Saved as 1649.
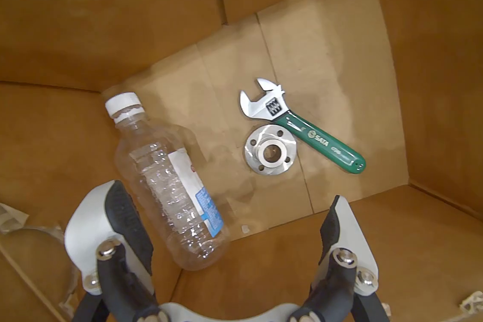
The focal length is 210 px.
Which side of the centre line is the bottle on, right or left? left
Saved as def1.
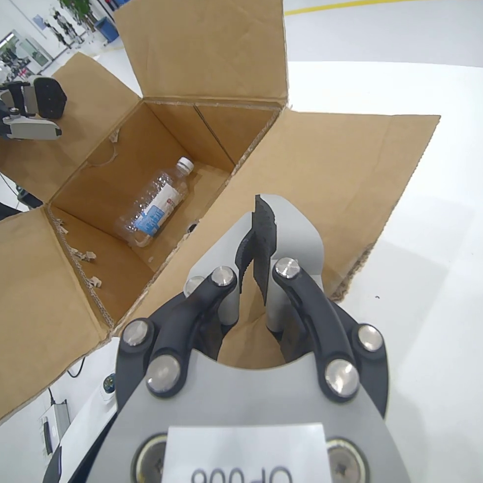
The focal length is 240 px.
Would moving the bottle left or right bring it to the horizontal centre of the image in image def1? right
